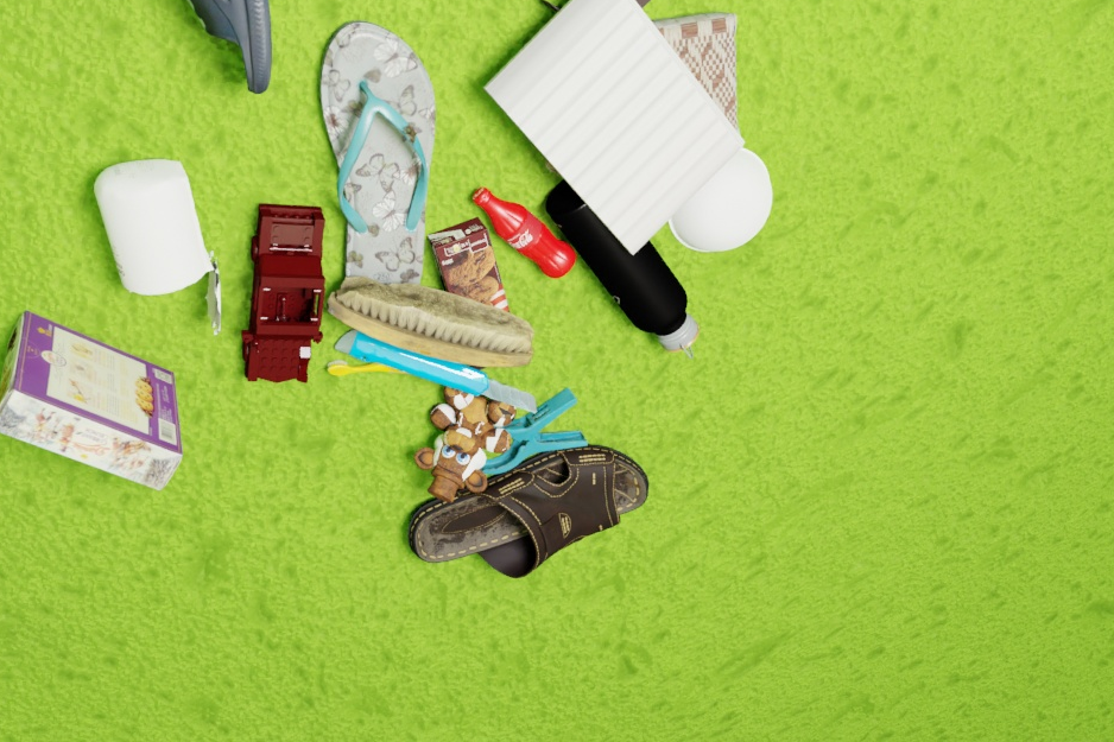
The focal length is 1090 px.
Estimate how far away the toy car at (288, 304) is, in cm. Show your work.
Opposite edges: (289, 206), (279, 382)
Actual size ≈ 15.7 cm
Size in pixels = √((289 − 279)² + (382 − 206)²) = 176 px
Distance from the camera = focal length × actual size ÷ size in pixels = 1090 × 15.7 ÷ 176 = 97.2 cm
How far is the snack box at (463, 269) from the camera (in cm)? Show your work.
Opposite edges: (471, 218), (502, 310)
Actual size ≈ 9.2 cm
Size in pixels = √((502 − 471)² + (310 − 218)²) = 97 px
Distance from the camera = focal length × actual size ÷ size in pixels = 1090 × 9.2 ÷ 97 = 103.4 cm
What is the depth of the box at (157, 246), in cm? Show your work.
Opposite edges: (158, 158), (215, 334)
Actual size ≈ 15.5 cm
Size in pixels = √((215 − 158)² + (334 − 158)²) = 185 px
Distance from the camera = focal length × actual size ÷ size in pixels = 1090 × 15.5 ÷ 185 = 91.3 cm
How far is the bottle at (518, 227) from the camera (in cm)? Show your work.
Opposite edges: (474, 190), (570, 270)
Actual size ≈ 11.5 cm
Size in pixels = √((570 − 474)² + (270 − 190)²) = 125 px
Distance from the camera = focal length × actual size ÷ size in pixels = 1090 × 11.5 ÷ 125 = 100.3 cm
